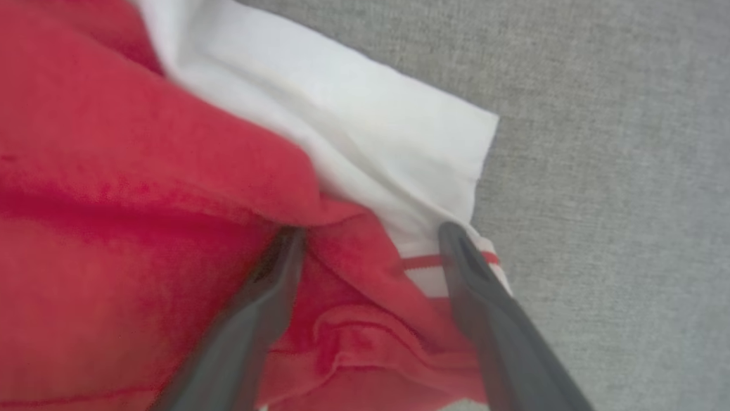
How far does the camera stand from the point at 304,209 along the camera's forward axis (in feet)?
0.31

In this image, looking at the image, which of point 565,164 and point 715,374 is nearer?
point 565,164

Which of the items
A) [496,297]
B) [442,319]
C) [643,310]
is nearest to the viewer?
[496,297]

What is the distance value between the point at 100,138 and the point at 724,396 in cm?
25.7

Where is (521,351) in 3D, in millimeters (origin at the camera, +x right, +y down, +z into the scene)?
(30, 28, 63)

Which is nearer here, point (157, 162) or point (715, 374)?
point (157, 162)

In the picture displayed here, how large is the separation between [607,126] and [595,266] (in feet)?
0.16

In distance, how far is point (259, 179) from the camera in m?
0.09

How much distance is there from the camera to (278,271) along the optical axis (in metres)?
0.08

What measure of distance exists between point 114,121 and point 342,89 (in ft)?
0.18

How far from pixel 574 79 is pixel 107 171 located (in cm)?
12.8

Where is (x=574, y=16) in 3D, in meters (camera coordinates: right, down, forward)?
(0.060, -0.054, 0.094)

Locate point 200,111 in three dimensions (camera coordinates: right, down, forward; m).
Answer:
(-0.040, -0.023, 0.086)

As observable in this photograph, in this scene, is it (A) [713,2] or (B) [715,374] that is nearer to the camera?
(A) [713,2]

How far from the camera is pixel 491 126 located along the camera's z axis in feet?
0.32

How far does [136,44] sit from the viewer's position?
0.09m

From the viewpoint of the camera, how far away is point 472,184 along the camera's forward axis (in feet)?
0.33

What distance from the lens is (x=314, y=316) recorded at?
103mm

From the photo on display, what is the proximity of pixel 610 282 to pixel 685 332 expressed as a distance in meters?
0.05

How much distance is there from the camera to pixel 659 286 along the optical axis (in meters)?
0.12

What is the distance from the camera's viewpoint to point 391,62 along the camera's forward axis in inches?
3.77

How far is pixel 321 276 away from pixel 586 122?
94mm

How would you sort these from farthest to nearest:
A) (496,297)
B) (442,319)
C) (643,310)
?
(643,310) > (442,319) > (496,297)
